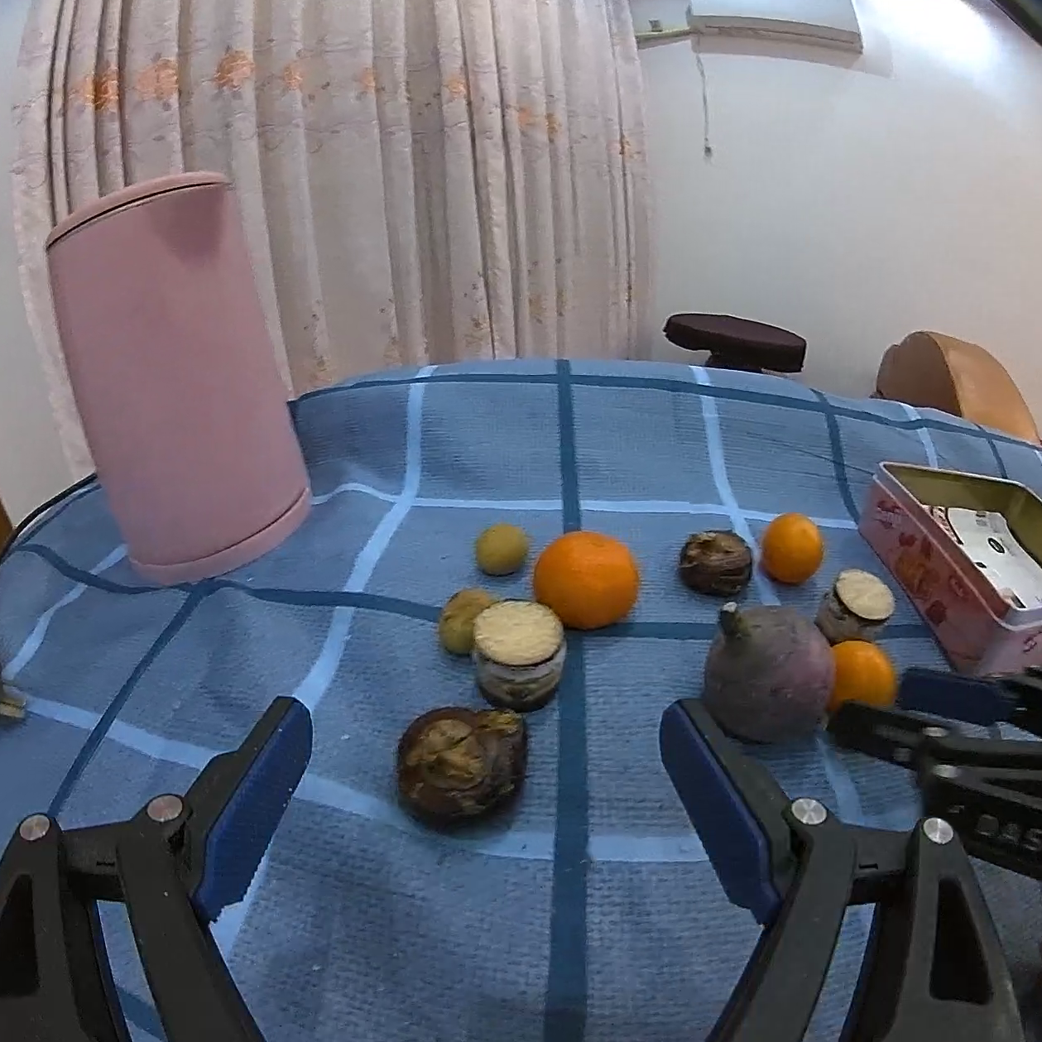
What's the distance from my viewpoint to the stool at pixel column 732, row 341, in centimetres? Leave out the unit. 166.7
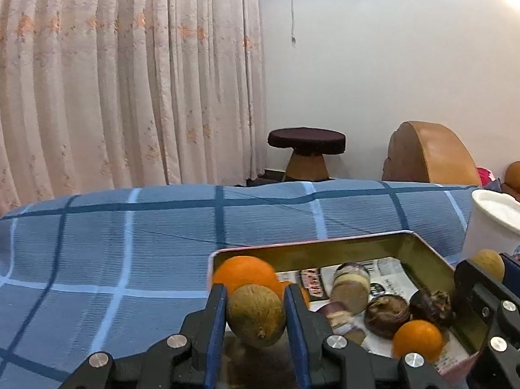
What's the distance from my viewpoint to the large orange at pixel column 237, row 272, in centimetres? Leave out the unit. 16.4
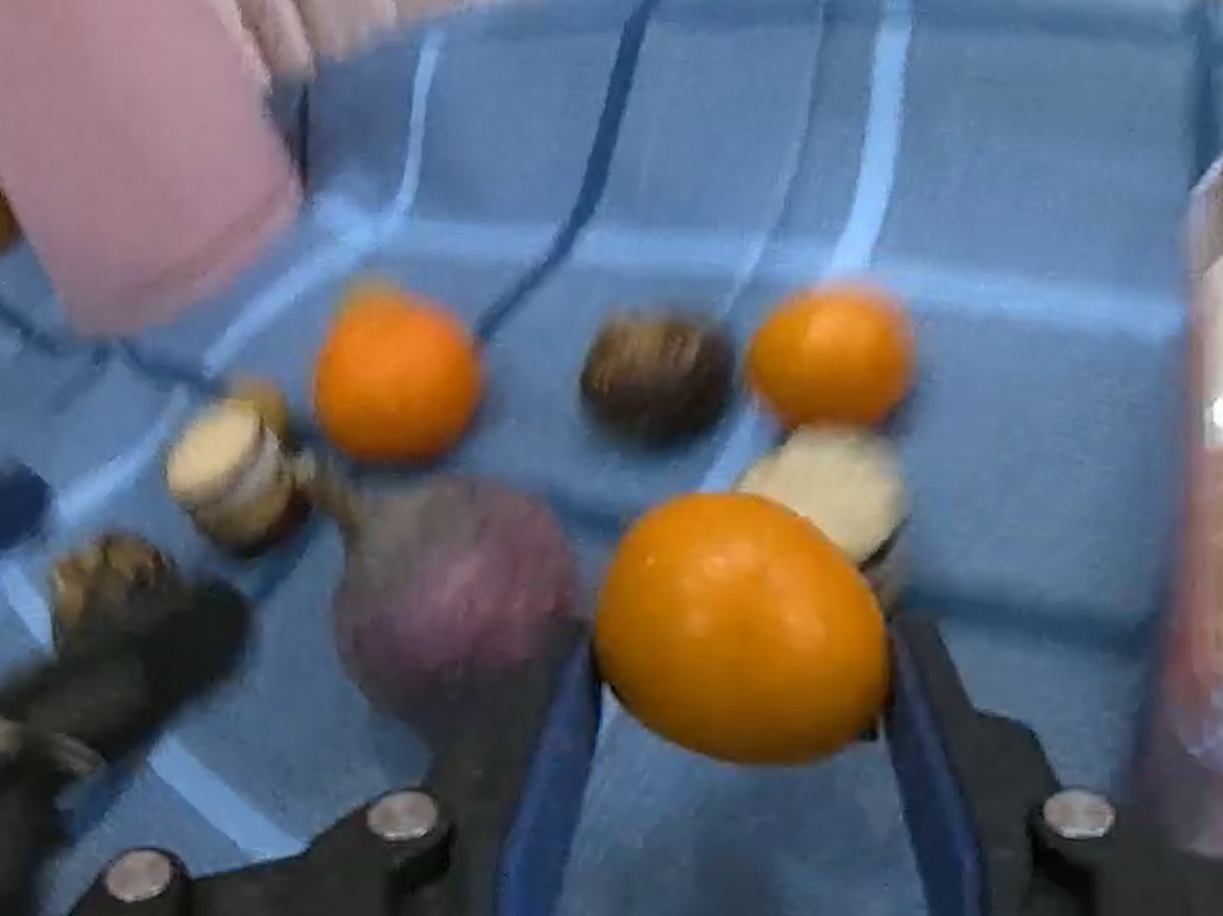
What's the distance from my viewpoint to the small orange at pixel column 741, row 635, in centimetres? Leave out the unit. 10.3
